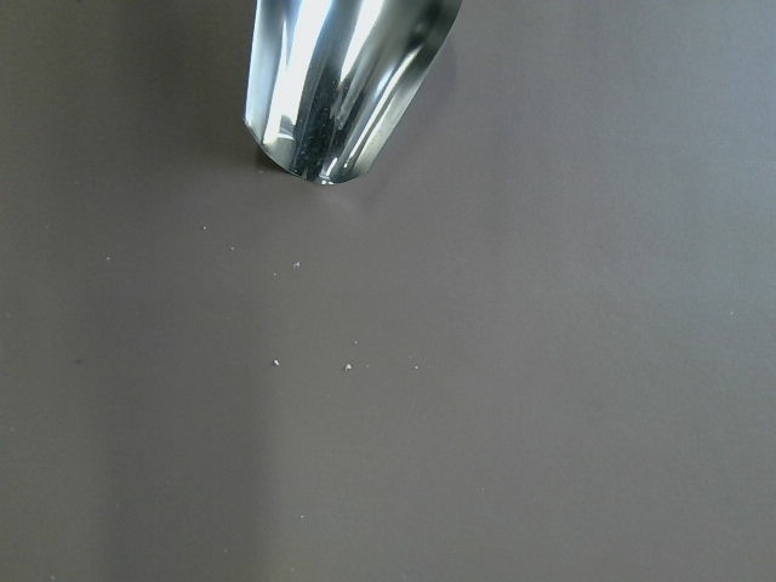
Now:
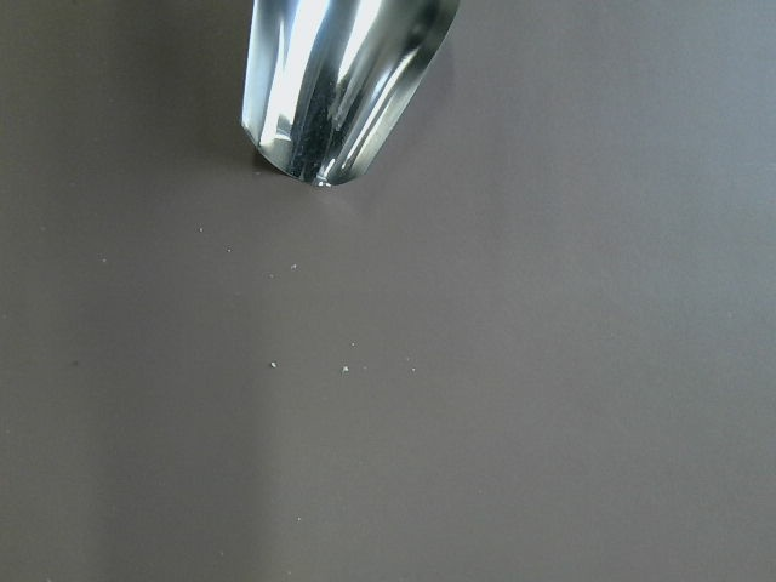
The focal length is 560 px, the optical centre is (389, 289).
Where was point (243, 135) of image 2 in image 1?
[246, 134]
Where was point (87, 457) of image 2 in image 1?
[91, 455]
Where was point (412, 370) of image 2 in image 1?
[415, 368]
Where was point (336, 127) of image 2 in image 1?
[338, 126]
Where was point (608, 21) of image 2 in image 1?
[609, 20]
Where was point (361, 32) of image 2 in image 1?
[364, 31]
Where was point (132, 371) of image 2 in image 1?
[136, 369]
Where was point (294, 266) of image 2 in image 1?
[296, 264]
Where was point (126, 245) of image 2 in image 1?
[130, 244]
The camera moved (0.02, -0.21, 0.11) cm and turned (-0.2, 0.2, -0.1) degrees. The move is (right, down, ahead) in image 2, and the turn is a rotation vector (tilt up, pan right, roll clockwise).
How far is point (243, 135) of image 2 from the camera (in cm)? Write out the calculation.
In image 1: (246, 134)
Lens distortion: small
Without the rotation = (246, 134) rotated by (0.2, -0.2, 0.1) degrees = (244, 132)
Shift in y = 132 - 135 = -3 px, too small to triangulate
Depth by eye ~ 30.5 cm
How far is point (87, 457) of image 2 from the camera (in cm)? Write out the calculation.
In image 1: (91, 455)
Lens distortion: small
Without the rotation = (91, 455) rotated by (0.2, -0.2, 0.1) degrees = (89, 453)
Shift in y = 453 - 457 = -4 px, too small to triangulate
Depth by eye ~ 30.6 cm
